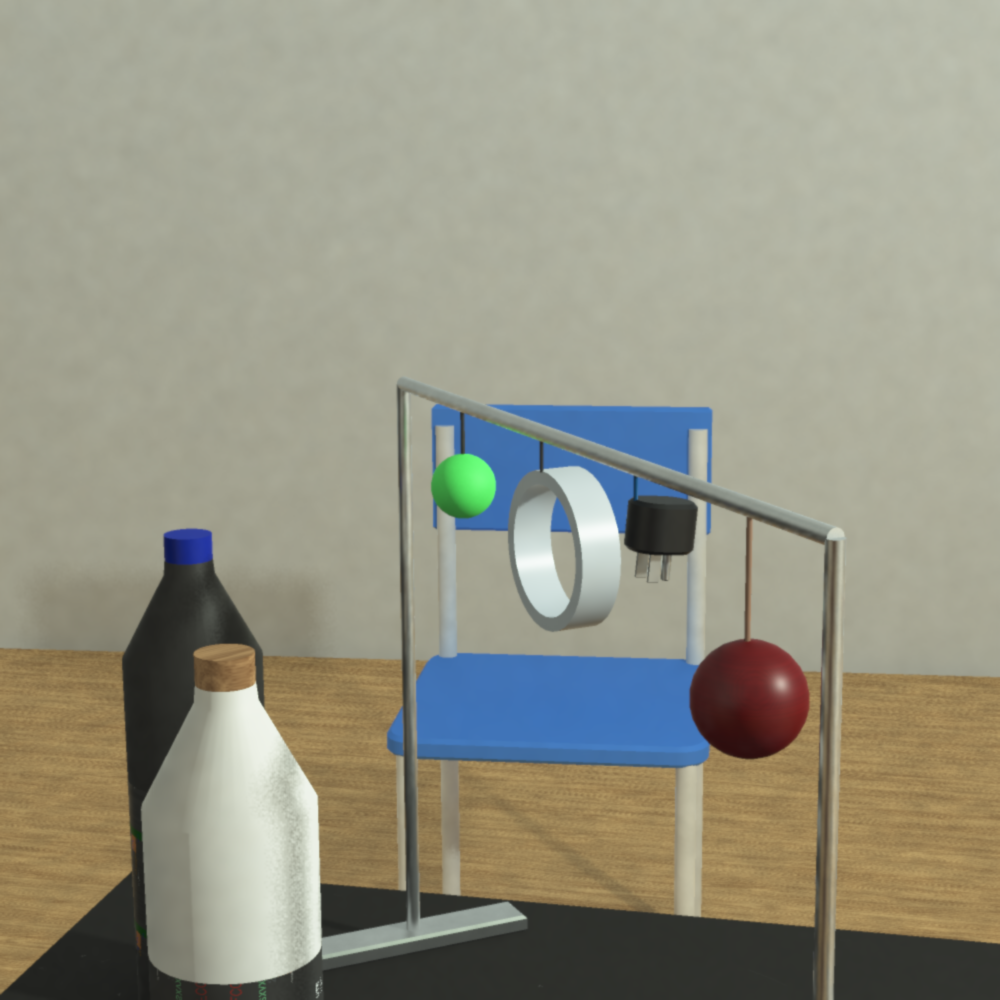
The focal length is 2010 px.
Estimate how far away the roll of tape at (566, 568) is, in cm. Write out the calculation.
Real size ≈ 9.0 cm
Edge pixels: (552, 468), (575, 628)
Size in the image = √((575 − 552)² + (628 − 468)²) = 162 px
Depth = focal length × real size ÷ size in the image = 2010 × 9.0 ÷ 162 = 111.7 cm
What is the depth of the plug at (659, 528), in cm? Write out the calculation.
Real size ≈ 4.5 cm
Edge pixels: (654, 582), (663, 496)
Size in the image = √((663 − 654)² + (582 − 496)²) = 86 px
Depth = focal length × real size ÷ size in the image = 2010 × 4.5 ÷ 86 = 105.2 cm
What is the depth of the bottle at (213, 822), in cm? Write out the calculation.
Real size ≈ 8.6 cm
Edge pixels: (142, 825), (317, 820)
Size in the image = √((317 − 142)² + (825 − 820)²) = 175 px
Depth = focal length × real size ÷ size in the image = 2010 × 8.6 ÷ 175 = 98.8 cm
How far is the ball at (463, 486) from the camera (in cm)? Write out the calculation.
Real size ≈ 3.9 cm
Edge pixels: (440, 463), (485, 508)
Size in the image = √((485 − 440)² + (508 − 463)²) = 64 px
Depth = focal length × real size ÷ size in the image = 2010 × 3.9 ÷ 64 = 122.5 cm
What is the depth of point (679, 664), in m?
3.046
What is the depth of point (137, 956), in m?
1.292
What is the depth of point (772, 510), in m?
0.909
